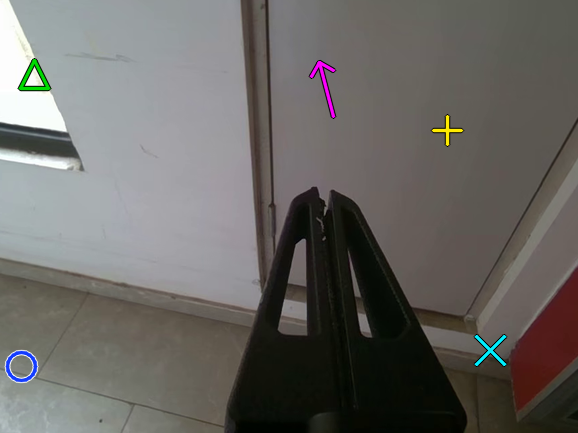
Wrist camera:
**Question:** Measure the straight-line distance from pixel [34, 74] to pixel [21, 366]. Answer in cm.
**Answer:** 78.0

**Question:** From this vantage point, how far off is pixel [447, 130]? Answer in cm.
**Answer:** 73.3

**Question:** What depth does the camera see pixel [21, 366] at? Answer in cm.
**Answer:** 117.1

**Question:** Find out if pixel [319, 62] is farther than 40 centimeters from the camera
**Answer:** Yes.

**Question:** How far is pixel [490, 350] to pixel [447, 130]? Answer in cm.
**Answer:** 64.1

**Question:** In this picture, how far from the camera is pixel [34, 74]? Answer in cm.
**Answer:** 88.1

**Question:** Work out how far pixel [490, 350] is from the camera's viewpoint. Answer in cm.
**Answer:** 108.8

